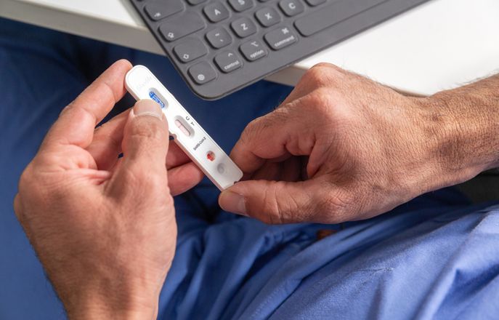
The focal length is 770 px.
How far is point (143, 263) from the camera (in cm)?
34.6
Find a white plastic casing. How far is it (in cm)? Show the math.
Position in the image: (183, 140)
Endpoints: (132, 68), (232, 183)
Size in the image = sqrt((232 - 132)^2 + (183 - 68)^2) = 152 px
Physical size: about 7.8 cm
Distance from the camera = focal length * physical size / size in the image = 770 * 7.8 / 152 = 39.5 cm
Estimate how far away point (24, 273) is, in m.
0.432
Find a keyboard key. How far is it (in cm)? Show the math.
Position in the image: (181, 26)
Endpoints: (160, 32), (203, 20)
Size in the image = sqrt((203 - 160)^2 + (32 - 20)^2) = 45 px
Physical size: about 2.3 cm
Distance from the camera = focal length * physical size / size in the image = 770 * 2.3 / 45 = 39.4 cm
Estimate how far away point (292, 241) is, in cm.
44.6
